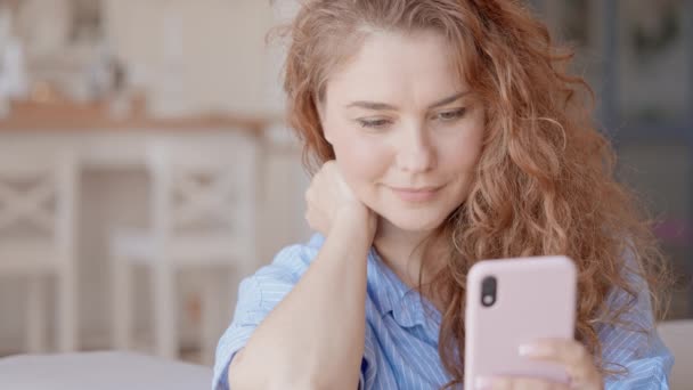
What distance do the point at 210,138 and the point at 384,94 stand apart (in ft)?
9.04

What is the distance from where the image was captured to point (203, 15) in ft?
19.4

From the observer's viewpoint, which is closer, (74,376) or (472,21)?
(472,21)

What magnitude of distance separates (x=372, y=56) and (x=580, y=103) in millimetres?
406

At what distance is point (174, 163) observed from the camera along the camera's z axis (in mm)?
3709

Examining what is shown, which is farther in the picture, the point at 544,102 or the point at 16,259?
the point at 16,259

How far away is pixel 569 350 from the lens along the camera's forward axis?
954mm

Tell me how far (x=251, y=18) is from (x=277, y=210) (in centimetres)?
115

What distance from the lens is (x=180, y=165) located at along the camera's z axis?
372 cm

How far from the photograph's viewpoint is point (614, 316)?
4.02 ft

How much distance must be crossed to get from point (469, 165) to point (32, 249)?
2.81 m

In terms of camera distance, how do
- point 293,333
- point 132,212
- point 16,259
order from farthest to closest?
point 132,212, point 16,259, point 293,333

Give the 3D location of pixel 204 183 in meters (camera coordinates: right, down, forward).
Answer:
(-0.62, -0.05, 4.64)

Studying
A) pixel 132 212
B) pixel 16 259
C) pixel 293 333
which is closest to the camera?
pixel 293 333

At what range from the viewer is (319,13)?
1.28 m

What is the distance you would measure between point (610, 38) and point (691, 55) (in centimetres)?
34

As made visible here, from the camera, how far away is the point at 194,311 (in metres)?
4.59

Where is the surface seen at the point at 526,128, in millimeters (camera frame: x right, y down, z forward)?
(207, -77, 1227)

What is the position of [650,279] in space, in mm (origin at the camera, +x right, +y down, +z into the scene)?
(387, 108, 1357)

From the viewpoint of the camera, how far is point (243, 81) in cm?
601

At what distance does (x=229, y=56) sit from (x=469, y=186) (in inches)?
192

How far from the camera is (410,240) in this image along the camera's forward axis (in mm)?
1305

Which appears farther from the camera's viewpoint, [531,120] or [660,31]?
[660,31]
